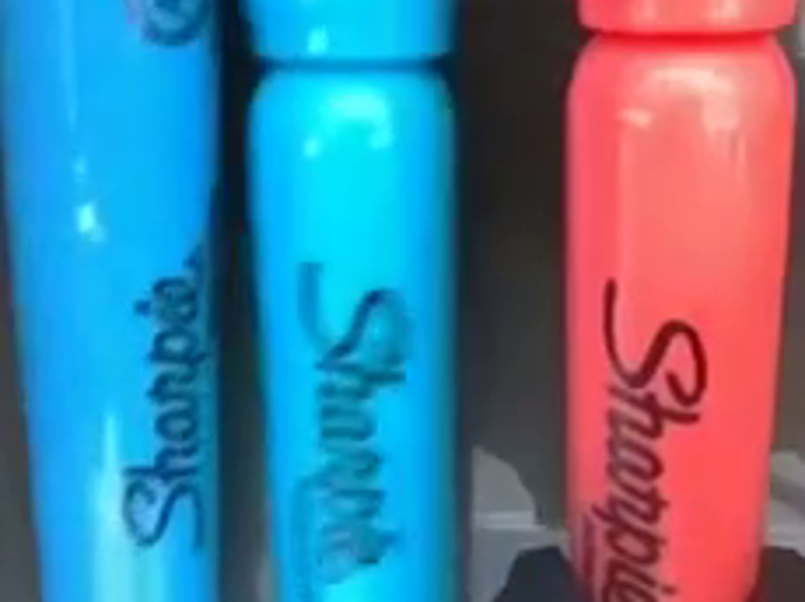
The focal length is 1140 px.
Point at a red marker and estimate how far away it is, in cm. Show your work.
Pixel: (670, 474)
Opposite edges: (565, 393), (775, 393)
Size in the image = 775 − 565 = 210 px
True size ≈ 1.7 cm
Distance = focal length × true size ÷ size in the image = 1140 × 1.7 ÷ 210 = 9.2 cm
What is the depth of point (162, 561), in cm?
11.0
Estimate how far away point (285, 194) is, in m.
0.094
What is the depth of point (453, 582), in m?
0.114
